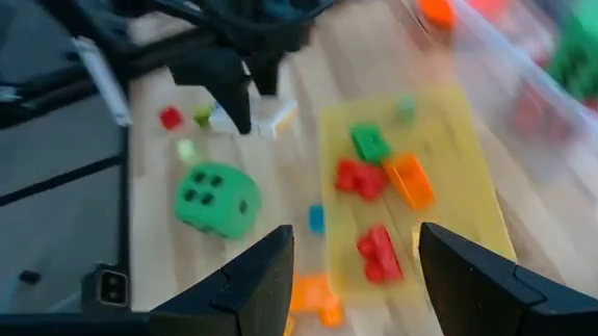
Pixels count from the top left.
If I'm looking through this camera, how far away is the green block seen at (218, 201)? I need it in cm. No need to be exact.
40 centimeters.
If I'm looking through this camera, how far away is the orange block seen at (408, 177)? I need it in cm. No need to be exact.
42 centimeters.
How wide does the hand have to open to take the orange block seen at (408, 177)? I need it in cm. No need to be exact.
4 centimeters.
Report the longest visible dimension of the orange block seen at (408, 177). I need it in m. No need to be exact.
0.07 meters.
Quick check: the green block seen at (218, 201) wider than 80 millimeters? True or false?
True.
